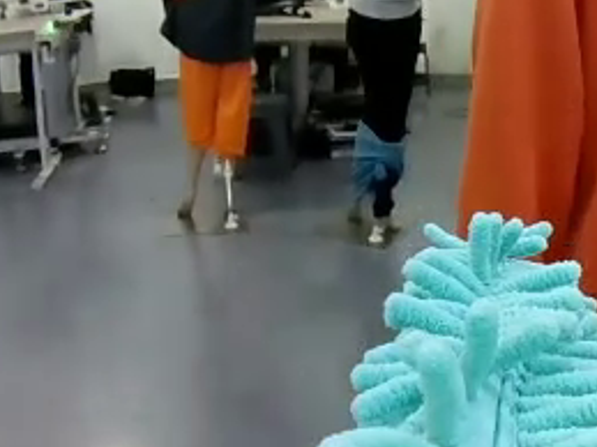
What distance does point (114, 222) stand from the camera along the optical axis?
12.499 feet

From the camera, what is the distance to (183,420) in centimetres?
232.9

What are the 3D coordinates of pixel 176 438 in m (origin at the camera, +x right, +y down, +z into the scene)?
(-0.348, 0.589, 2.251)

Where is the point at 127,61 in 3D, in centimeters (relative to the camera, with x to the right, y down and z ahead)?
(-121.1, -115.4, 575.6)

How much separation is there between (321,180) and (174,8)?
1271 millimetres

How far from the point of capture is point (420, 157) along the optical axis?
178.20 inches

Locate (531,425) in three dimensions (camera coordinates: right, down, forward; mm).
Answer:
(36, 31, 124)

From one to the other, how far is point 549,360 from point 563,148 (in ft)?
1.791

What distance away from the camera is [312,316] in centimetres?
289.8

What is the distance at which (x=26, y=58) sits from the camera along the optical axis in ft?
16.607

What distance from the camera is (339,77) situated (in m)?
5.297

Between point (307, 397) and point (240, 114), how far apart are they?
1606mm

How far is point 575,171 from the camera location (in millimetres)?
662

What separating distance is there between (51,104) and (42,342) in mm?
2327

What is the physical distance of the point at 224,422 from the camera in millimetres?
2320

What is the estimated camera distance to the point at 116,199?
4.106m

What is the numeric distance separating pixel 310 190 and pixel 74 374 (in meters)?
1.846
